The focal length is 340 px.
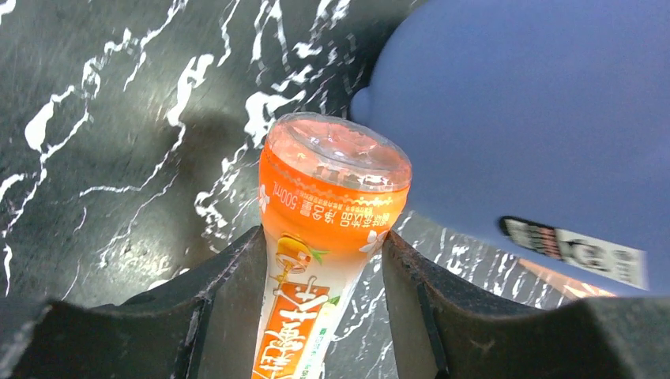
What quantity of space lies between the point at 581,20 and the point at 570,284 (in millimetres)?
511

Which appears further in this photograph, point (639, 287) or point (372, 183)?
point (639, 287)

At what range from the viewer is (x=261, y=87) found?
25.1cm

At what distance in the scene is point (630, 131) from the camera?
0.439ft

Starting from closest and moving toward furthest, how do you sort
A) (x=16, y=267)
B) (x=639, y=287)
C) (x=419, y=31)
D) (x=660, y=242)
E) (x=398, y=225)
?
1. (x=660, y=242)
2. (x=639, y=287)
3. (x=16, y=267)
4. (x=419, y=31)
5. (x=398, y=225)

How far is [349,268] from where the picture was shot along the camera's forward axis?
0.133m

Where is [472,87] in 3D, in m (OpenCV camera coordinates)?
(0.080, -0.059, 0.189)

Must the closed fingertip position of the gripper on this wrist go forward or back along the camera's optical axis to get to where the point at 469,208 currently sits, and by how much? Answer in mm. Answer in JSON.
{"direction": "forward", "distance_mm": 68}

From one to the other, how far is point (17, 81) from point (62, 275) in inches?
4.41

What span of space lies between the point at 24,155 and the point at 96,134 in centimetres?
3.6

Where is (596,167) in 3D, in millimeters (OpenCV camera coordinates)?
(115, -11, 145)

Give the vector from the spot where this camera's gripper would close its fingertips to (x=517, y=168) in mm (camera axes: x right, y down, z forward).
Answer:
(99, -31, 25)

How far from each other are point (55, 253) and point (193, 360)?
0.187m

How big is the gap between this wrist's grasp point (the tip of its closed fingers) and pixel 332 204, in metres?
0.039

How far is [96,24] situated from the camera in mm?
190

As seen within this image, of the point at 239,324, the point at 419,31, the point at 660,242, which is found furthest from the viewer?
the point at 419,31

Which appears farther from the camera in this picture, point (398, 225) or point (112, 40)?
point (398, 225)

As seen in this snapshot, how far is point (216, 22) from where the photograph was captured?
0.740 feet

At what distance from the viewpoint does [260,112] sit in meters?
0.254

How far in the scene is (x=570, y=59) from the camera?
0.150 m

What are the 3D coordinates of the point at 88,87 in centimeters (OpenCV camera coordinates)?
(-13.8, -6.1, 19.4)

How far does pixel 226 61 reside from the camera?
23.4 centimetres

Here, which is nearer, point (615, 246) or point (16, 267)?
point (615, 246)

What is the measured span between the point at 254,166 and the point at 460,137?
147mm

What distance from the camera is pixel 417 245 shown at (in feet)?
1.260

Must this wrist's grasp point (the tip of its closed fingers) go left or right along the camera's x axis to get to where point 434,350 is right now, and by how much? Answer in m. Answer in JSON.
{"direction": "right", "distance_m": 0.024}

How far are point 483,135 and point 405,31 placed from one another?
4.69 inches
